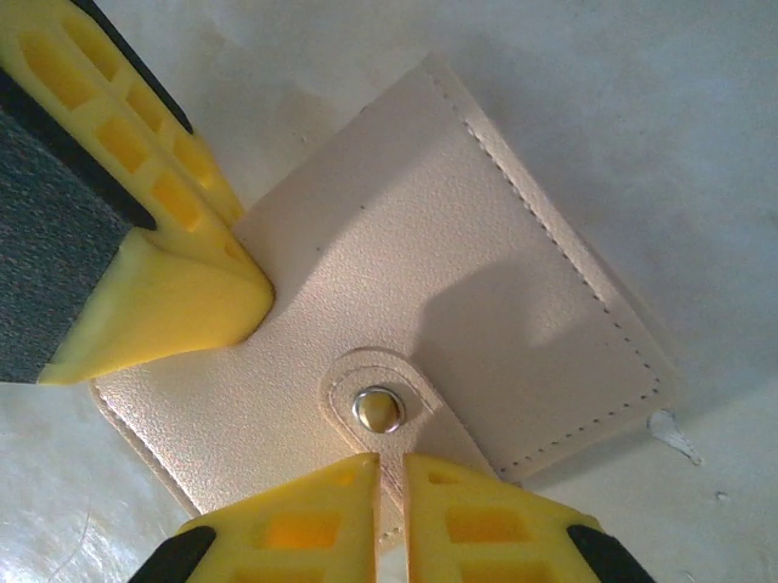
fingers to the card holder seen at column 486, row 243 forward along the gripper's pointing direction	1.0 cm
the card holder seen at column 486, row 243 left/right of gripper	right
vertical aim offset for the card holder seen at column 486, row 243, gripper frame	up: 4.5 cm
